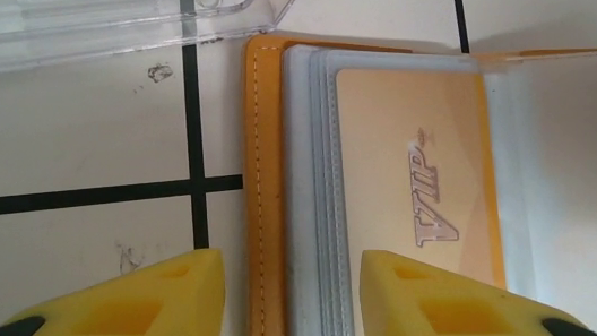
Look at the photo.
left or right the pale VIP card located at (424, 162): right
